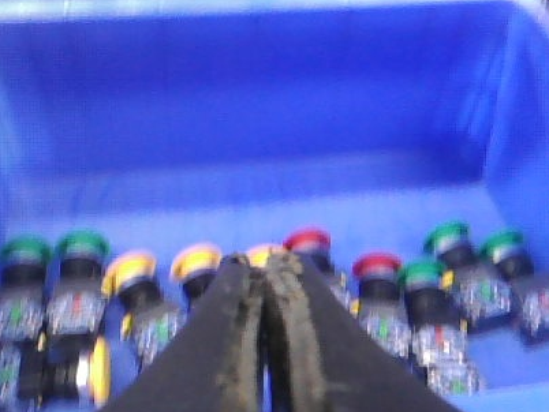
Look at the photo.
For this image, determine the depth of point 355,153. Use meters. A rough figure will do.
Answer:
0.59 meters
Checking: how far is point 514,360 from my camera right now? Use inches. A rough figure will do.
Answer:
19 inches
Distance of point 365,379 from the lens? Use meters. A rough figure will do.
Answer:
0.08 meters
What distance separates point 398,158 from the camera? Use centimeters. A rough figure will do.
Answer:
60 centimeters
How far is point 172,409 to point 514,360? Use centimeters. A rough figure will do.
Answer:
45 centimeters
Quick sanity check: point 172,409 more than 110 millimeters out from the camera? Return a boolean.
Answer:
false
